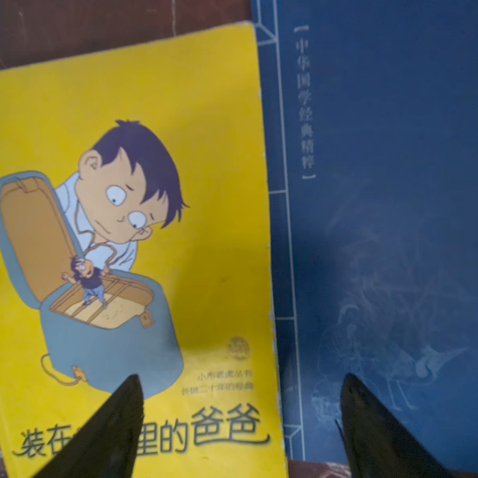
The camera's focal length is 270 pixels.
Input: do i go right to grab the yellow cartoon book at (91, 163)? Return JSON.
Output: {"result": false}
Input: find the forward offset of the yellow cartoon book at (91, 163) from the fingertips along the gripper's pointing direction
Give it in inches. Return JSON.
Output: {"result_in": 1.7}
